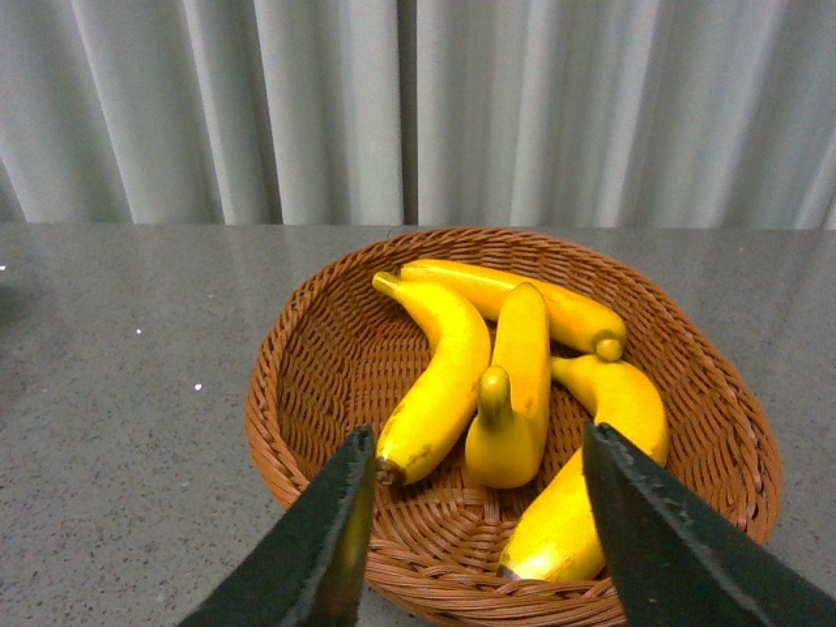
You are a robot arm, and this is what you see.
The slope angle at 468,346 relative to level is 8 deg.
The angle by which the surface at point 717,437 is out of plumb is 22 deg.
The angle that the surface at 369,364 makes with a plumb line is 86 deg.
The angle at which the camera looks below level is 30 deg.
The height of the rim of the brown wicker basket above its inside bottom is 6 cm.
